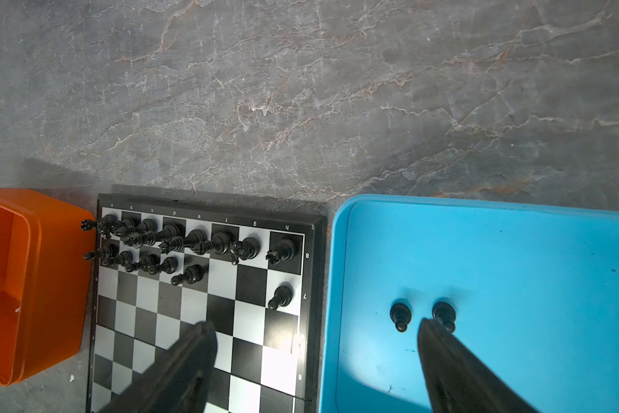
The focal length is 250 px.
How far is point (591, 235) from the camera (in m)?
0.15
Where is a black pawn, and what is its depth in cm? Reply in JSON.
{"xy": [283, 296], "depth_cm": 19.9}
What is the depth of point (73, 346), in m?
0.31
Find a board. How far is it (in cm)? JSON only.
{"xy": [266, 366], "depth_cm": 21.3}
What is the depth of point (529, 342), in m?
0.17
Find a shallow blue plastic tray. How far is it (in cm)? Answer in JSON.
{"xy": [556, 281], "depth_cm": 16.1}
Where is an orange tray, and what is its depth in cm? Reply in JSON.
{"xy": [32, 269], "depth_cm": 26.2}
